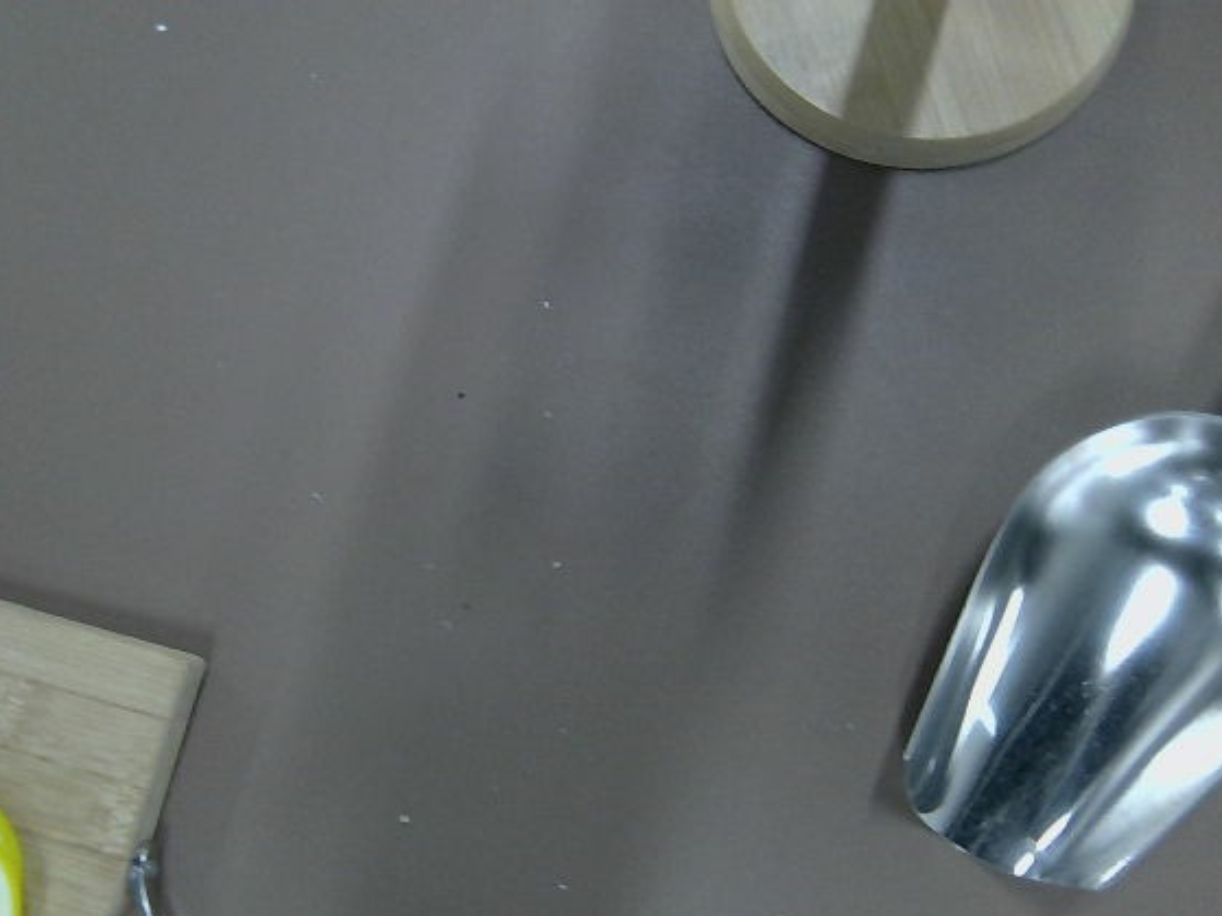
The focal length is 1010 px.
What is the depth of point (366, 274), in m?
0.361
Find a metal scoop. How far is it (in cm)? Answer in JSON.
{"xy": [1102, 687], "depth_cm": 30.1}
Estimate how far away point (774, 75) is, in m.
0.356
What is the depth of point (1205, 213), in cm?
35.1
